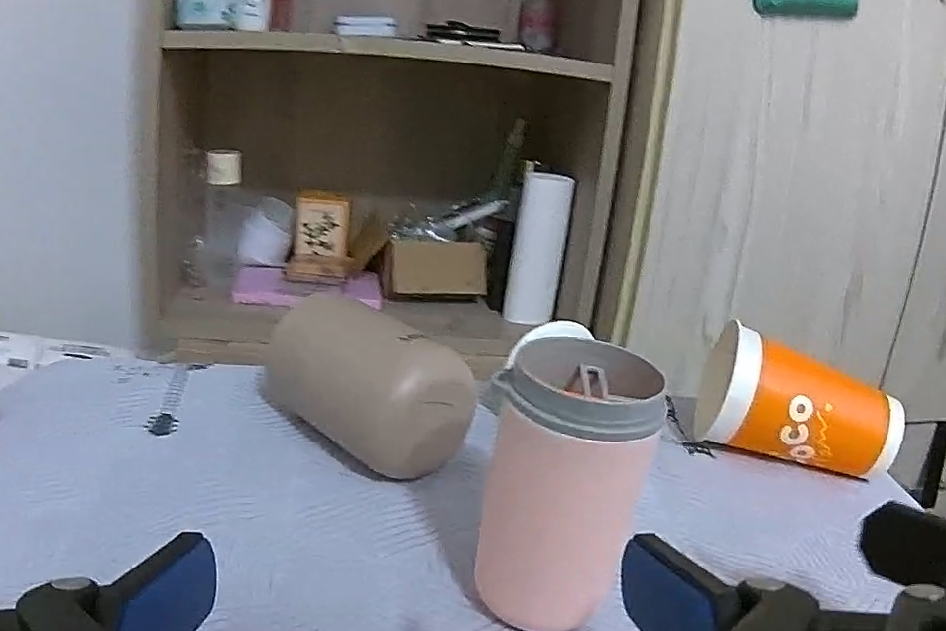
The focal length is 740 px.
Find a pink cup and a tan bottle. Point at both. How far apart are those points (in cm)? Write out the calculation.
Pink cup: pixel (580, 405), depth ≈ 24.7 cm
Tan bottle: pixel (382, 391), depth ≈ 36.4 cm
Gap across the image ≈ 7.1 cm
Depth gap = 36.4 - 24.7 = 11.7 cm
Total distance = sqrt(gap across the image^2 + depth gap^2) = sqrt(7.1^2 + 11.7^2) = 13.7 cm
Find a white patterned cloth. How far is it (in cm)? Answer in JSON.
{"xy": [349, 628], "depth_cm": 28.9}
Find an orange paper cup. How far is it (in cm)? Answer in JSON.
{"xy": [773, 400], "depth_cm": 41.7}
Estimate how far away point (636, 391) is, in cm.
28.2
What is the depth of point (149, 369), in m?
0.479
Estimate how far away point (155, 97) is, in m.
0.671
